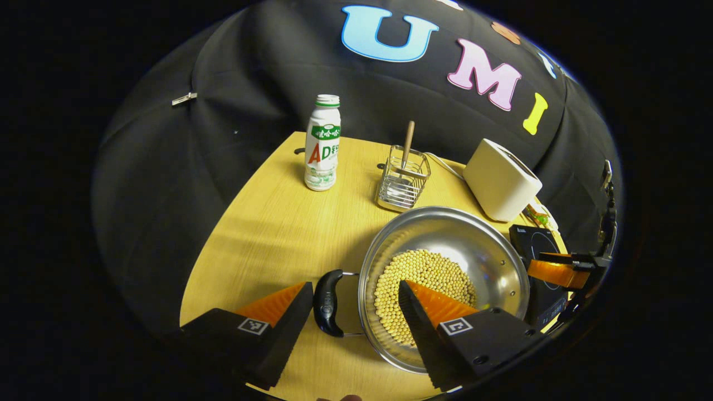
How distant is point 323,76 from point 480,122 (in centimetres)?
64.9

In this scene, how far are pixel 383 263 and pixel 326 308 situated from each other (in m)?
0.118

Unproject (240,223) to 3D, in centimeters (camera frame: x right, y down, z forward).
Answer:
(-19.2, 3.4, 24.2)

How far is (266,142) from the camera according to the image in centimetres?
56.9

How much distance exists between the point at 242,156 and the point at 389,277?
690 millimetres

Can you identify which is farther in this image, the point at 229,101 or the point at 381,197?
the point at 229,101

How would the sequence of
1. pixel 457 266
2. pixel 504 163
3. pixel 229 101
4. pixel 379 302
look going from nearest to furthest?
pixel 379 302, pixel 457 266, pixel 504 163, pixel 229 101

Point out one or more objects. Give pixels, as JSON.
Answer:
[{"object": "induction cooktop", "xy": [535, 242]}]

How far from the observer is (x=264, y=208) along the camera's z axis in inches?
10.94

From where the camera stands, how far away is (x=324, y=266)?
9.02 inches

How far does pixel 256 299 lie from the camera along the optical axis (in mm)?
166

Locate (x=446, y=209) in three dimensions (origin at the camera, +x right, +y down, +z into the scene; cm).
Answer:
(12.9, 0.8, 25.0)

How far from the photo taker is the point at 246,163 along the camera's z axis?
0.599m

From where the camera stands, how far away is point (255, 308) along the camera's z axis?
8.5 cm

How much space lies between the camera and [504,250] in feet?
0.711

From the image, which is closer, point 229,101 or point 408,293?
point 408,293

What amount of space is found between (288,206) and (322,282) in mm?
187

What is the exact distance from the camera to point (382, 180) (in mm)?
326
